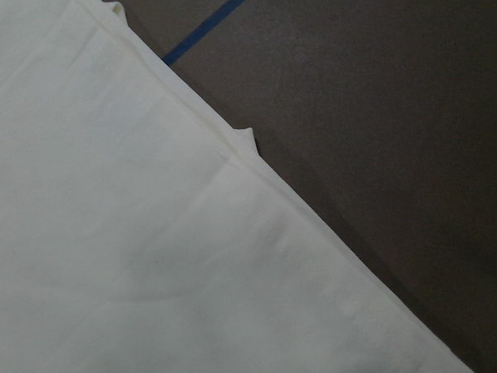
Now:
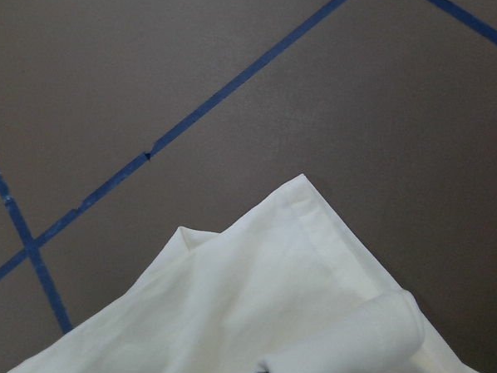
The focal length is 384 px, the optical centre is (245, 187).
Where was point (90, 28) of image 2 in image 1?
out of view
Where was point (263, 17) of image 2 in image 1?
out of view
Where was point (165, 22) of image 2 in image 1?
out of view
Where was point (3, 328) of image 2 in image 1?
out of view
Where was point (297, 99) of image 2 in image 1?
[305, 18]
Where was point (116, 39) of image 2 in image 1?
out of view
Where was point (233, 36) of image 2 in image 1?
out of view
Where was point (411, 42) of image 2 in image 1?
out of view
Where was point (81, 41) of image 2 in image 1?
out of view
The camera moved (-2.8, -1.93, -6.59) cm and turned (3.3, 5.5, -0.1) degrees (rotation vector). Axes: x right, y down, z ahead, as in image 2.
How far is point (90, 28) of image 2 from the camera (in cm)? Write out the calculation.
In image 1: out of view, so can't triangulate
Estimated depth ≈ 40.6 cm
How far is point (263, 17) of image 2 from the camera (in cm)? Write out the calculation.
In image 1: out of view, so can't triangulate
Estimated depth ≈ 35.3 cm
